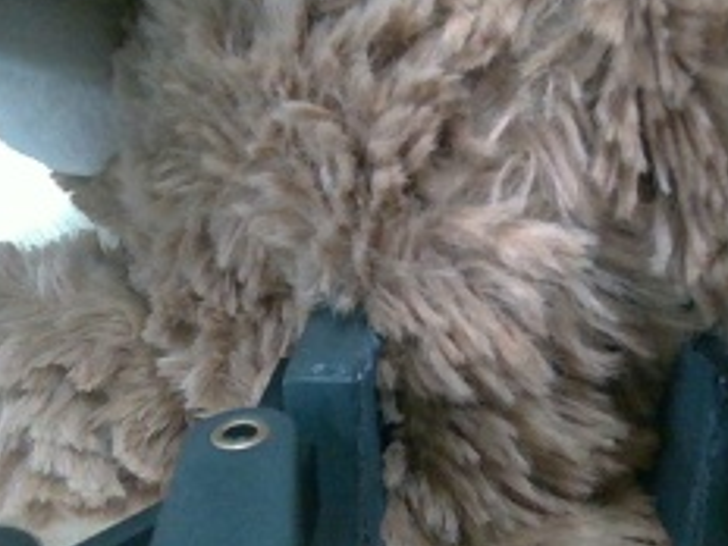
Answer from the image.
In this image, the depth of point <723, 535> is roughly 7.1 centimeters.
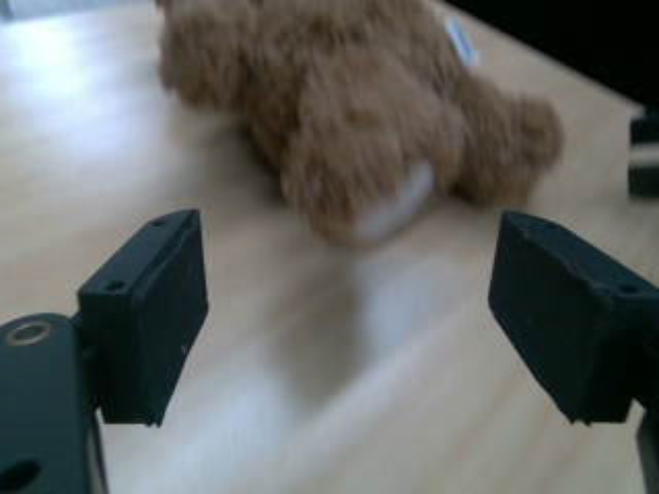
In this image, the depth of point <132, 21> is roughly 41.5 centimeters.
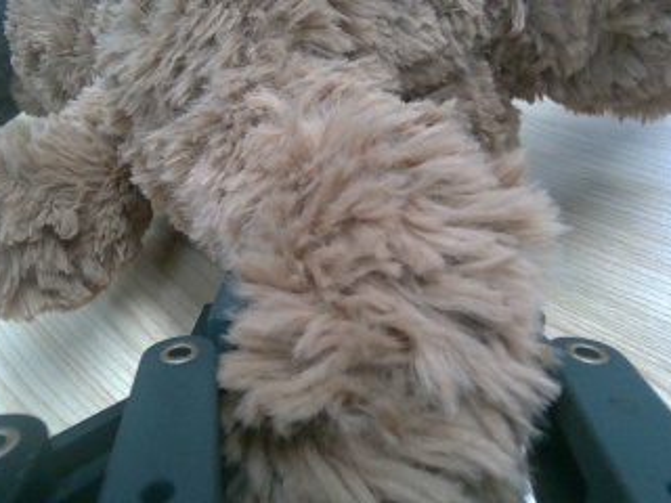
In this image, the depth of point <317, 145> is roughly 7.7 centimeters.
